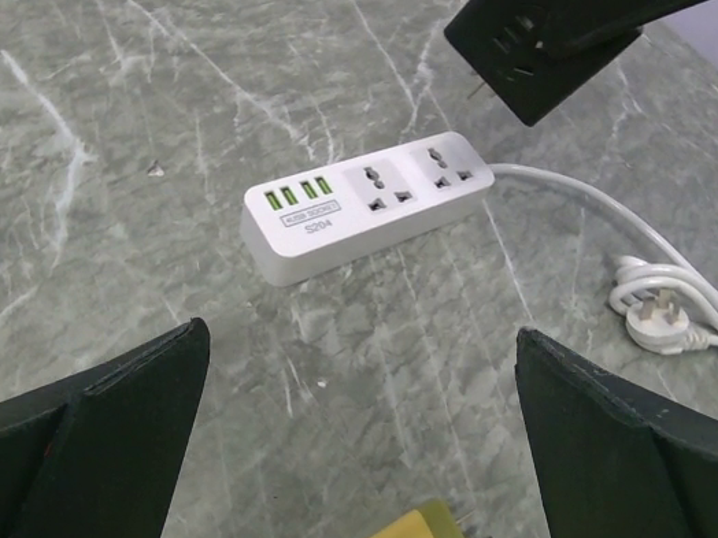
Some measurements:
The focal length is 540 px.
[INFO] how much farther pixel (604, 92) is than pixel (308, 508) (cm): 25
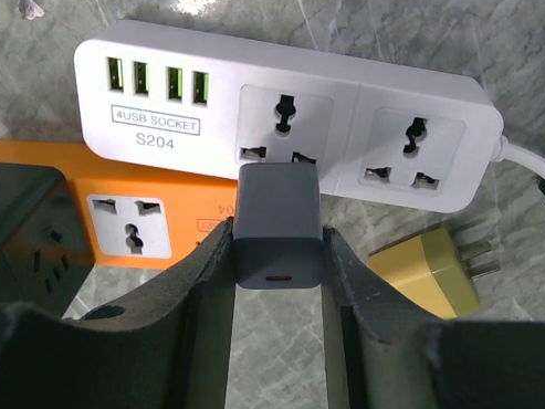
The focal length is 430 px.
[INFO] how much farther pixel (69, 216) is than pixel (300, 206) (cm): 5
